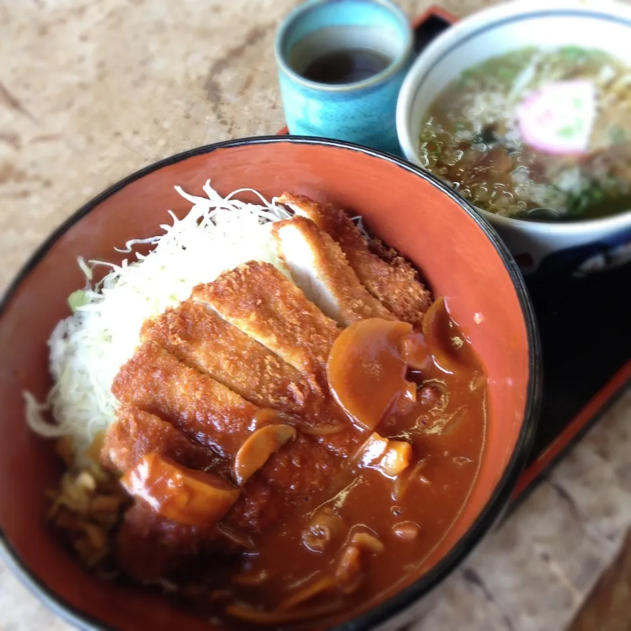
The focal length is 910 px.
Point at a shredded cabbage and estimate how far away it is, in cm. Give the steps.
Location: (139, 302)
Opposite edges: (28, 422), (251, 190)
Apparent size = sqrt((251 - 28)^2 + (422 - 190)^2) = 322 px
Real size ≈ 10.5 cm
Depth = focal length * real size / apparent size = 910 * 10.5 / 322 = 29.7 cm
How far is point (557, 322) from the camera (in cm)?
29.3
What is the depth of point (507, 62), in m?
0.307
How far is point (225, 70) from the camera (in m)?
0.390
